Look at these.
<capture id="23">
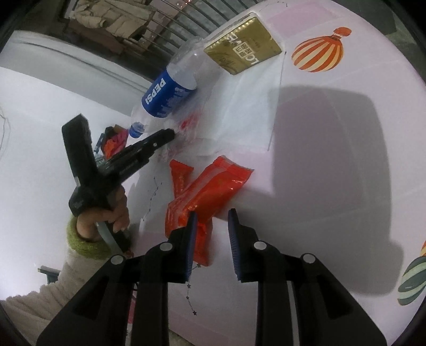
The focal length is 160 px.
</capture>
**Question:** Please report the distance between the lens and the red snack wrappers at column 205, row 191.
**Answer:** 13.5 centimetres

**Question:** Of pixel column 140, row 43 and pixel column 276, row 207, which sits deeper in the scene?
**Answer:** pixel column 140, row 43

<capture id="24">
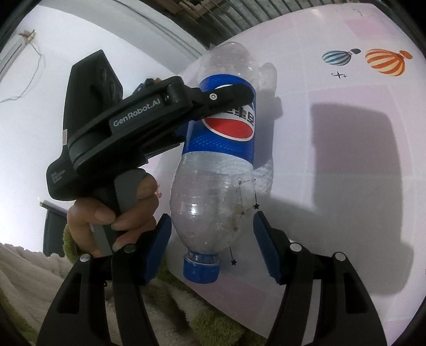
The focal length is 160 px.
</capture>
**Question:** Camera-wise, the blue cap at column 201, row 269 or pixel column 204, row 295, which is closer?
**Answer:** the blue cap at column 201, row 269

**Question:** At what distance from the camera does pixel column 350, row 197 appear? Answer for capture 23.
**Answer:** 7.2 centimetres

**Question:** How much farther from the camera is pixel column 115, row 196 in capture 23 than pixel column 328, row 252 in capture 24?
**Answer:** 11.9 centimetres

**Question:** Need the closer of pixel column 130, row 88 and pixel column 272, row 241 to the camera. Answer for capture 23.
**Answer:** pixel column 272, row 241

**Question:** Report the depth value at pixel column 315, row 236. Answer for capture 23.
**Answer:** 8.2 centimetres

